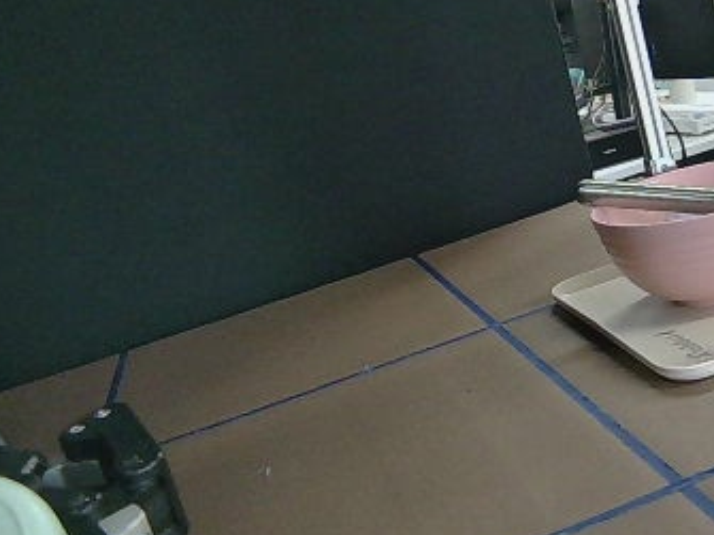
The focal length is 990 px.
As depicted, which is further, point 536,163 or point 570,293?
point 536,163

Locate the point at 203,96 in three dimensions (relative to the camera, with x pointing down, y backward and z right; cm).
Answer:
(-21.9, -128.4, -19.4)

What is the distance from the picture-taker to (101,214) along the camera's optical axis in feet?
4.232

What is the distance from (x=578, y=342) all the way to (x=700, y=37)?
1.417 metres

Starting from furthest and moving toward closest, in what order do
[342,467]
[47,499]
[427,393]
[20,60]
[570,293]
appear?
[20,60], [570,293], [427,393], [342,467], [47,499]

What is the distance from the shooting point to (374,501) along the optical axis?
27.70 inches

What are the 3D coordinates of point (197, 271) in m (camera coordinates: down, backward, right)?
(0.005, -1.322, -0.206)

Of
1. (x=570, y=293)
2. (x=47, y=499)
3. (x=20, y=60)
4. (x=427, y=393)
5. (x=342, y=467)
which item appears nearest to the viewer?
(x=47, y=499)

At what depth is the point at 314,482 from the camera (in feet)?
2.512

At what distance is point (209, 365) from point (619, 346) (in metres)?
0.510

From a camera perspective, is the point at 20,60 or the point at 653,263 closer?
the point at 653,263

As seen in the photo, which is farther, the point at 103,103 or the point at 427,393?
the point at 103,103

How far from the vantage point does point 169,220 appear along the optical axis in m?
1.305

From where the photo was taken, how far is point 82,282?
1301mm

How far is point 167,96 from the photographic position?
1276mm

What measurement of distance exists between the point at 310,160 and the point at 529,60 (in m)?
0.341

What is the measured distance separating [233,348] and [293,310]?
0.369ft

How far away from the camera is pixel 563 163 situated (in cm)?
139.6

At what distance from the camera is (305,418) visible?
901 mm

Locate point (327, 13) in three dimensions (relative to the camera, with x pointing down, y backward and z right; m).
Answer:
(-0.333, -1.292, -0.039)

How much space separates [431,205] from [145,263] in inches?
15.08

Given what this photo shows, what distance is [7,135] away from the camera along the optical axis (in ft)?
4.113

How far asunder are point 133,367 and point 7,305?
184mm
